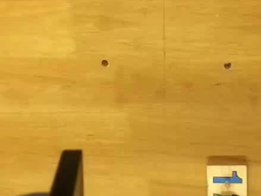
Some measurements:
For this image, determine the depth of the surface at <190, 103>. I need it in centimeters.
About 58.7 cm.

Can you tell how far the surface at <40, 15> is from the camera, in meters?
0.584 m or so.

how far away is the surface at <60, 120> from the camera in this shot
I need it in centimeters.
The surface at <60, 120> sits about 63.7 cm away.

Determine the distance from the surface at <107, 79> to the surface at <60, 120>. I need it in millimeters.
Straight line: 100 mm.

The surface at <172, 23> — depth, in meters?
0.552 m, roughly.

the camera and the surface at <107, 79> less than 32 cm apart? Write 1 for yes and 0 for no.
0

